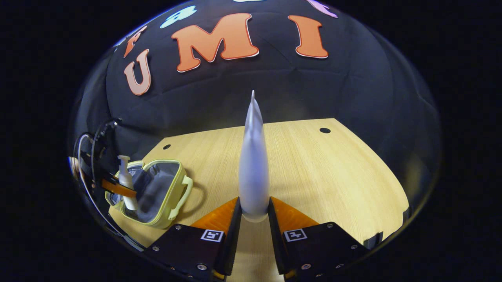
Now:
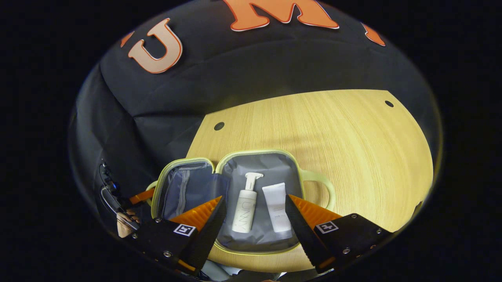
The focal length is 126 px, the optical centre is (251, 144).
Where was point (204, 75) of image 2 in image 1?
[162, 106]
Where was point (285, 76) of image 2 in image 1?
[213, 111]
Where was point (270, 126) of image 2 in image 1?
[193, 150]
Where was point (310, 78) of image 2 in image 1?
[235, 113]
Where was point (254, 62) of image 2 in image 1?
[191, 100]
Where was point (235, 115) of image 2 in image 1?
[180, 140]
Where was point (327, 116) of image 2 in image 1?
[239, 145]
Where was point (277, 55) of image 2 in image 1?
[206, 94]
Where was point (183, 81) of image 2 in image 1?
[150, 107]
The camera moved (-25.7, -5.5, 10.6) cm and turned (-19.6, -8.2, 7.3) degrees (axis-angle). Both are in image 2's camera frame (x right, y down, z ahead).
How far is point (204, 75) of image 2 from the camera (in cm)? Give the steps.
Match in image 1: (162, 106)
Lens distortion: too large to triangulate
Depth ≈ 36.8 cm
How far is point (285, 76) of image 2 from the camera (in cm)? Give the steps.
Match in image 1: (213, 111)
Lens distortion: too large to triangulate
Depth ≈ 38.7 cm
